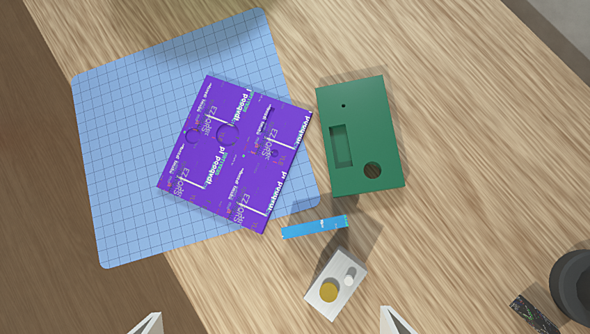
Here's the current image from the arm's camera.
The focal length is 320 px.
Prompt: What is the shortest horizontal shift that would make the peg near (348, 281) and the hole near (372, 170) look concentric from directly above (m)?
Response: 0.136

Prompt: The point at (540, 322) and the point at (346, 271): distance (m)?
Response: 0.222

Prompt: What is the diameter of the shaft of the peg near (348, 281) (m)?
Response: 0.010

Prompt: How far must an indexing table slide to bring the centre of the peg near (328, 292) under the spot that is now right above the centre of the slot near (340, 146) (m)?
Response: 0.180

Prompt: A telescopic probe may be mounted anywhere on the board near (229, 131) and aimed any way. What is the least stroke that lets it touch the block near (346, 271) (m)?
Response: 0.094

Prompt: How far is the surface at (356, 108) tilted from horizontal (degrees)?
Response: 0

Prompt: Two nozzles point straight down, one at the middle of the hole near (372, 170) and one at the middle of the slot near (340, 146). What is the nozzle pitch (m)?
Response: 0.053

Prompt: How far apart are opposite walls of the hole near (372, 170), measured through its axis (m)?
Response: 0.023

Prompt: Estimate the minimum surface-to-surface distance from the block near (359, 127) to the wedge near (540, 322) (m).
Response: 0.188

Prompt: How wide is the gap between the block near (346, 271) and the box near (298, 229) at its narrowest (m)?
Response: 0.023

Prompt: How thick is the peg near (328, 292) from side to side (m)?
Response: 0.021

